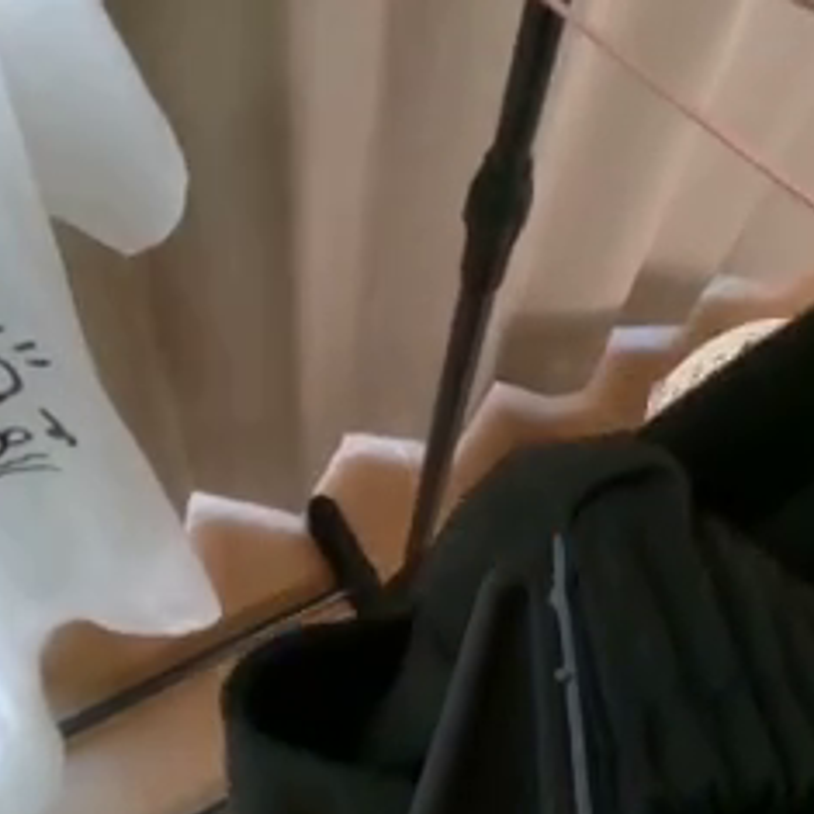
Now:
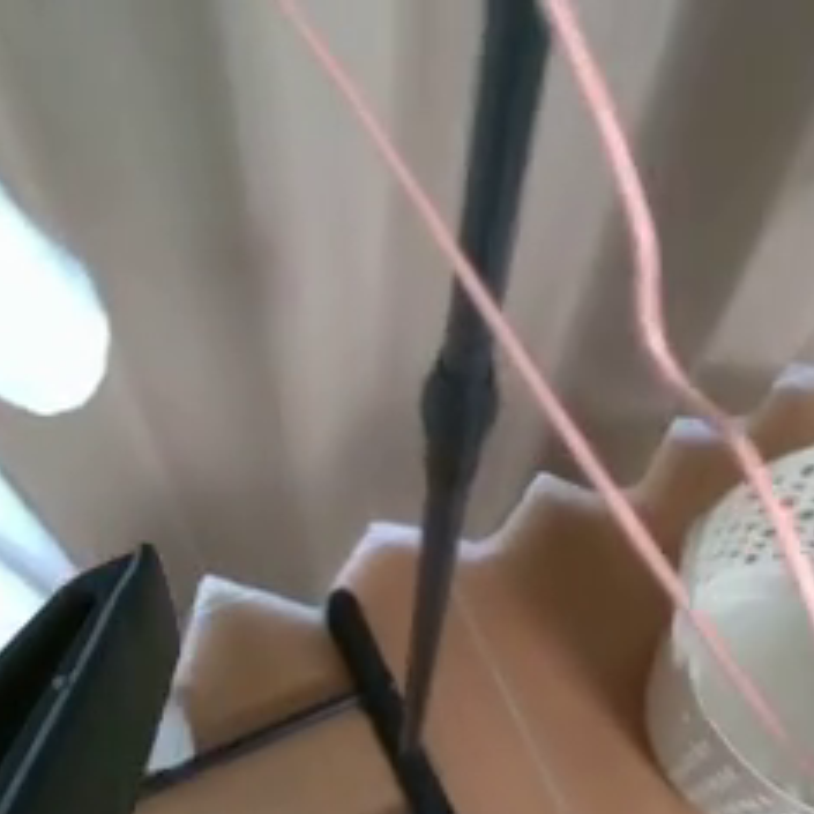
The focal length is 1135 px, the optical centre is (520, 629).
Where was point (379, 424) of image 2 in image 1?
[358, 323]
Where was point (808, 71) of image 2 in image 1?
out of view
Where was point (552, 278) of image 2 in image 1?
hidden
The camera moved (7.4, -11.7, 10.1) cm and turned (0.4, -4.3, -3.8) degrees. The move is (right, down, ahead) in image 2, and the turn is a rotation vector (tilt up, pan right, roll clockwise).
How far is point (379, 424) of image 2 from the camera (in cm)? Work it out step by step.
Match in image 1: (358, 323)
Lens distortion: small
Without the rotation = (358, 323) rotated by (-0.4, 4.3, 3.8) degrees = (464, 326)
Parallax in y = 326 − 424 = -98 px
Pixels from centre = 326 − 629 = -303 px
Depth = (focal length × move down − pixels from centre × move ahead) ÷ parallax = (1135 × (-11.7) − (-303) × 10.1) ÷ (-98) = (-13279.5 − (-3060.3)) ÷ (-98) = -10219.2 ÷ (-98) = 104.3 cm
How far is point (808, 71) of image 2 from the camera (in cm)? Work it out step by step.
Match in image 1: out of view, so can't triangulate
Estimated depth ≈ 71.9 cm
